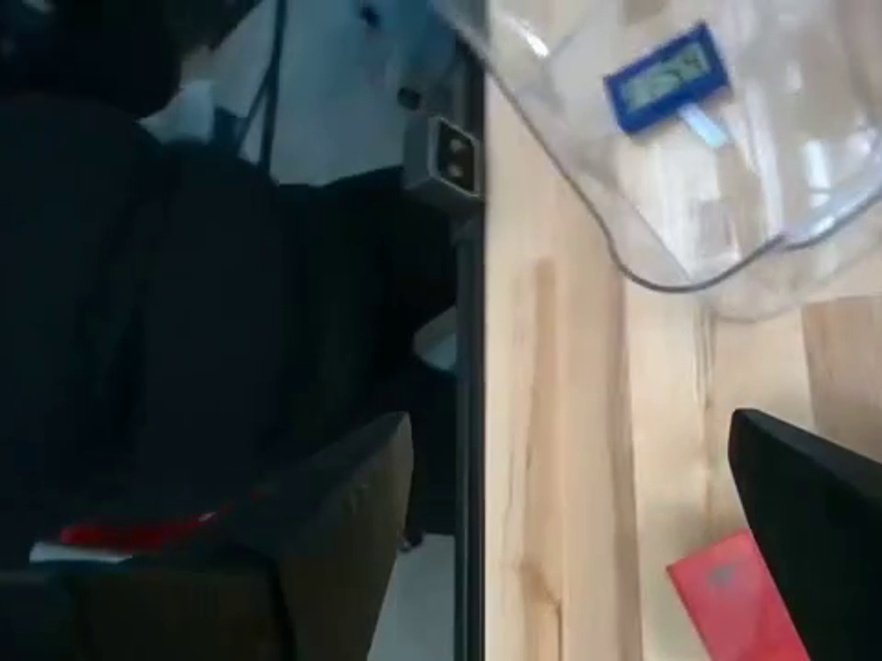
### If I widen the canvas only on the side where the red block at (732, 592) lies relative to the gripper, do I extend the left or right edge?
Right

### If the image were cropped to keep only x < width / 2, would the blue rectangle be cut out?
Yes

